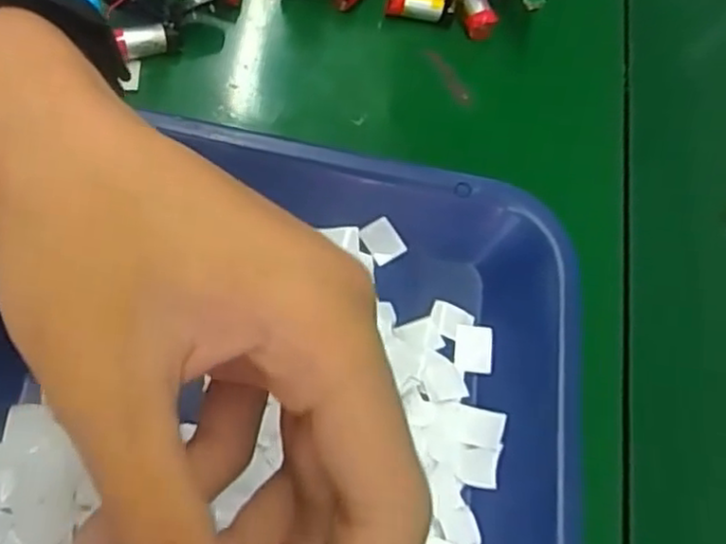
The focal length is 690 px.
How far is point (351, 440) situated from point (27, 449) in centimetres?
19.2

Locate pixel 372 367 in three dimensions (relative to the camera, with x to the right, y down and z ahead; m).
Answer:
(0.001, 0.017, 0.131)

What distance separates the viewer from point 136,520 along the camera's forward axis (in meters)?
0.13

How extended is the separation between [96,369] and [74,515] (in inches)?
6.54

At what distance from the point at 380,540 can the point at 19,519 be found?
0.19 m

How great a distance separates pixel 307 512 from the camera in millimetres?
153

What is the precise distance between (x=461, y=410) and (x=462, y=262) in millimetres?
69

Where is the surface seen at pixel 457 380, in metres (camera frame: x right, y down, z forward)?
(0.038, 0.046, 0.322)

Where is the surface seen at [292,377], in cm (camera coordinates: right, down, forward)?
(-1.4, 1.9, 13.1)

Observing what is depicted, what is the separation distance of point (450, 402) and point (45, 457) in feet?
0.56

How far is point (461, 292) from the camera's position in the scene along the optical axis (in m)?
0.34

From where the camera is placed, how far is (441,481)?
0.30m

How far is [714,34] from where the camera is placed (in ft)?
3.54

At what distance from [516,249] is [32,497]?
229 millimetres

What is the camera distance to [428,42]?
15.39 inches

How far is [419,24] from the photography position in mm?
387

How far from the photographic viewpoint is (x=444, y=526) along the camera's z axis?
0.973 ft

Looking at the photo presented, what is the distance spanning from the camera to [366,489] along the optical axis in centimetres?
13.4
